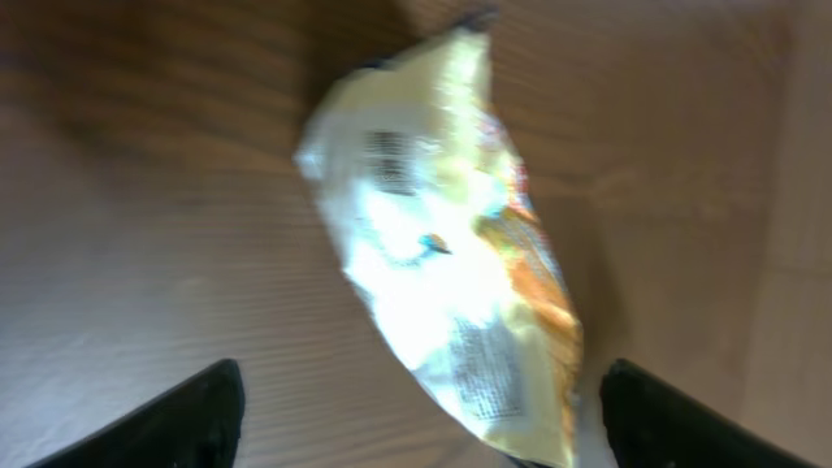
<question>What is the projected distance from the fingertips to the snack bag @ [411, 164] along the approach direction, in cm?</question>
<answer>9.1</answer>
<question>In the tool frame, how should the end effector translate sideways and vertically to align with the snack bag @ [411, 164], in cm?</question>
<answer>left 0.2, up 2.4</answer>
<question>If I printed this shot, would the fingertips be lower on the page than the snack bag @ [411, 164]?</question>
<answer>yes</answer>
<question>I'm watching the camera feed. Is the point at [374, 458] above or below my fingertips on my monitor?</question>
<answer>below</answer>
